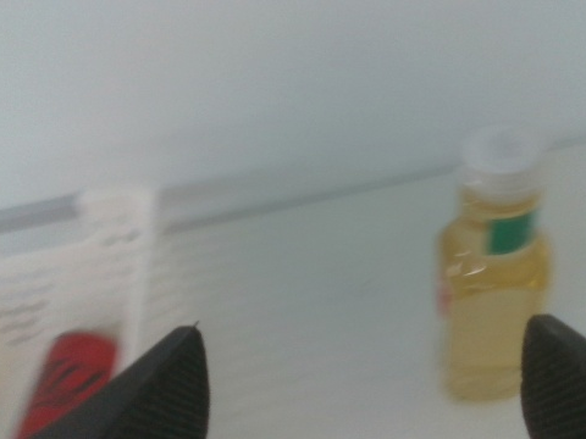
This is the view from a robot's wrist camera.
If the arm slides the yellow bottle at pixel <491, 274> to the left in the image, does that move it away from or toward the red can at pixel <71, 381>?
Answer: toward
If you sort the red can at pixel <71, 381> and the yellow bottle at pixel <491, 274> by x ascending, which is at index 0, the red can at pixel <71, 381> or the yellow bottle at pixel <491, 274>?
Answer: the red can
